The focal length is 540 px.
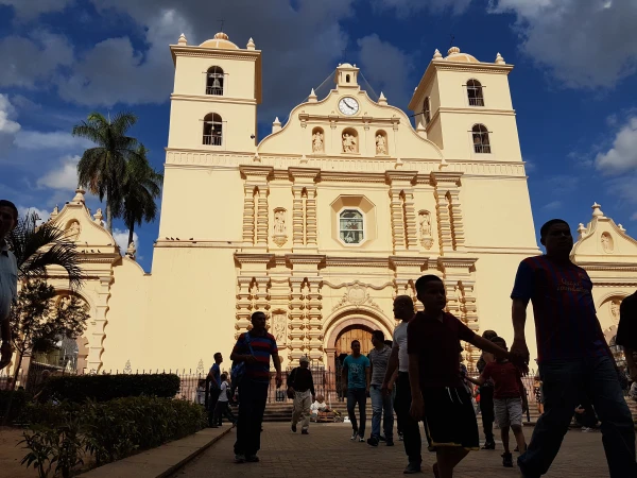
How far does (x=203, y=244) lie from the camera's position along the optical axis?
783 inches

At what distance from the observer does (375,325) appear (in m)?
19.7

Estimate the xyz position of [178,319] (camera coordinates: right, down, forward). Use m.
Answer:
(-4.89, 2.81, 18.95)

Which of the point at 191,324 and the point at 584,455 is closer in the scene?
the point at 584,455

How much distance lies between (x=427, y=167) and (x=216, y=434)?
52.2 ft

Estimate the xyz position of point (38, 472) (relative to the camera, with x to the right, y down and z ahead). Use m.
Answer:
(-2.17, 1.81, 4.20)

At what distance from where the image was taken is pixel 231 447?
25.4ft

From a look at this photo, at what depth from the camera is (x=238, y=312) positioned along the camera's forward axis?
1916 centimetres

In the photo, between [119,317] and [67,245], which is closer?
[67,245]

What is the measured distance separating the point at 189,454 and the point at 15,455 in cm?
199

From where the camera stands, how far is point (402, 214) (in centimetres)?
2125

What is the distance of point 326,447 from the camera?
25.0 feet

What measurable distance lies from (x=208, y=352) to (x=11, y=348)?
15.3m

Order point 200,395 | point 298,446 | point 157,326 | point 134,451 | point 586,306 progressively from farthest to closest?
1. point 157,326
2. point 200,395
3. point 298,446
4. point 134,451
5. point 586,306

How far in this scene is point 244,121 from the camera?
22172 millimetres

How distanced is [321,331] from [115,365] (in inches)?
282

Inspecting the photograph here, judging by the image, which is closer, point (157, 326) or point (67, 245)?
point (67, 245)

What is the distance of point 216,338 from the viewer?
18.9 m

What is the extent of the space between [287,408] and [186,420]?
879cm

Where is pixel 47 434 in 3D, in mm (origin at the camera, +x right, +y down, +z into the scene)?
(-1953, 1411, 3893)

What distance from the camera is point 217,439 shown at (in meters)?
8.86

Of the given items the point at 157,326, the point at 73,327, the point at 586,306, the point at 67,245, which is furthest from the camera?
the point at 157,326

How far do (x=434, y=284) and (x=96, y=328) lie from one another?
1727 centimetres
